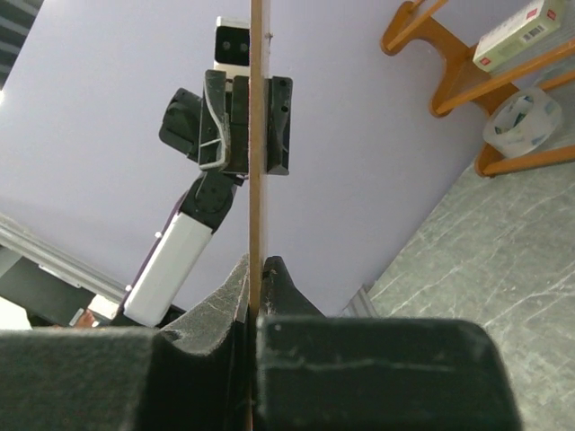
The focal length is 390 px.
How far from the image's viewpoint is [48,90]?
742 millimetres

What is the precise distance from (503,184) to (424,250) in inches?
7.49

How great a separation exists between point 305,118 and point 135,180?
371mm

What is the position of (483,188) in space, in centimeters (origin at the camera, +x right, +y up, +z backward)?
(36.3, 5.1, -72.4)

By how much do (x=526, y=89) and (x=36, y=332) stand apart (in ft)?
2.596

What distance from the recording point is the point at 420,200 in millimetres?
848

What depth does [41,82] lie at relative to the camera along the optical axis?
2.421 feet

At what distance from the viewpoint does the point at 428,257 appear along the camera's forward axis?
0.761m

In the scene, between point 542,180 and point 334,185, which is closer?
point 542,180

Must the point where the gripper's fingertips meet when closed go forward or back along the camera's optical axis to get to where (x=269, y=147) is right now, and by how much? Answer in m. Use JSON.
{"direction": "forward", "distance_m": 0.200}

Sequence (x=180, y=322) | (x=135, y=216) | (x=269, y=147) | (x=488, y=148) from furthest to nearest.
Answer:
(x=135, y=216) → (x=488, y=148) → (x=269, y=147) → (x=180, y=322)

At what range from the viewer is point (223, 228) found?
2.726 feet

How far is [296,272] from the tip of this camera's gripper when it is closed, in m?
0.744

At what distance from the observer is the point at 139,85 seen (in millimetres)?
745

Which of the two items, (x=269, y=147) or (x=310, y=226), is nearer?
(x=269, y=147)

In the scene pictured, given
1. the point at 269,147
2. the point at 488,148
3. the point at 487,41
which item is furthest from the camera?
the point at 488,148

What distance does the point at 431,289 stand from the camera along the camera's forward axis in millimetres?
698

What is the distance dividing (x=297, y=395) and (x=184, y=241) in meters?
0.502

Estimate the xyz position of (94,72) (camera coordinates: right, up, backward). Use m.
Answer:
(-0.370, 0.275, -0.735)

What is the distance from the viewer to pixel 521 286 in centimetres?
53.6

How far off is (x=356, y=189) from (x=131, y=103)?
48.7cm

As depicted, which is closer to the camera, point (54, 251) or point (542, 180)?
point (542, 180)

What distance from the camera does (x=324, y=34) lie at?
73.5 cm

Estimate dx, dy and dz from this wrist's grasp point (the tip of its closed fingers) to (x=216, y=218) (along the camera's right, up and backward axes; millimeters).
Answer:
(-82, 14, -350)

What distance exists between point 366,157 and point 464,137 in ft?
0.683

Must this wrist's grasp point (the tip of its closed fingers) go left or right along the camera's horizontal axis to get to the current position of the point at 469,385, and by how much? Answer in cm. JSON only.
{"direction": "right", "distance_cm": 2.3}

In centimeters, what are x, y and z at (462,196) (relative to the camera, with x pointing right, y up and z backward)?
(34.3, 3.8, -77.1)
